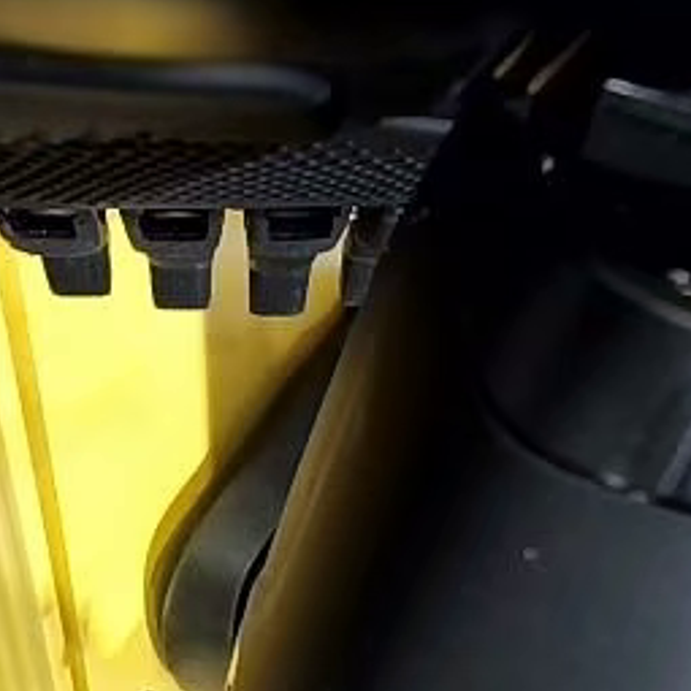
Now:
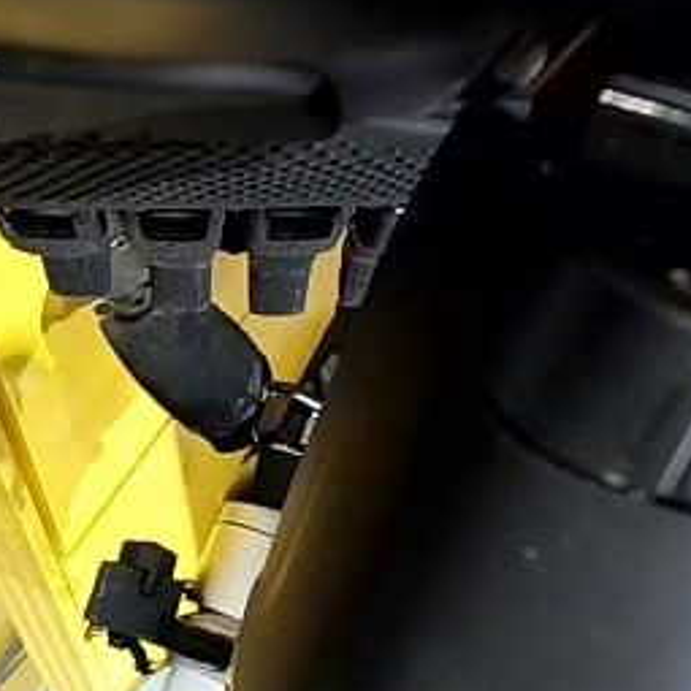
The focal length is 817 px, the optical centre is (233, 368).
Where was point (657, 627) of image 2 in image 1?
on the gripper
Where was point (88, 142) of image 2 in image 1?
on the gripper
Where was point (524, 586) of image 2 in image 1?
on the gripper
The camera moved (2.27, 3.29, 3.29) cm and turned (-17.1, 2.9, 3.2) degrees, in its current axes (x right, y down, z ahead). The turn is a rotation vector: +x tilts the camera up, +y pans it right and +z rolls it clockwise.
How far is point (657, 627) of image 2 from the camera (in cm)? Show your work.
Match in image 1: it moves with the camera, so can't triangulate
Estimated depth ≈ 6.7 cm
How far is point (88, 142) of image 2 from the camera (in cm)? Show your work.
Match in image 1: it moves with the camera, so can't triangulate
Estimated depth ≈ 8.2 cm
